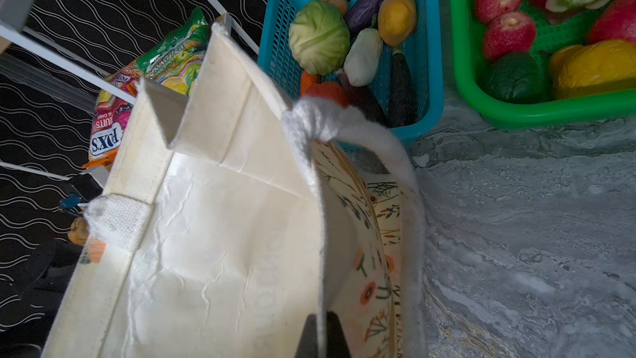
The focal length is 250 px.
Ignore everything else; how wide is the cabbage @ <318, 38>?
(1) 4.5 centimetres
(2) 1.1 centimetres
(3) 2.2 centimetres
(4) 9.1 centimetres
Answer:
4
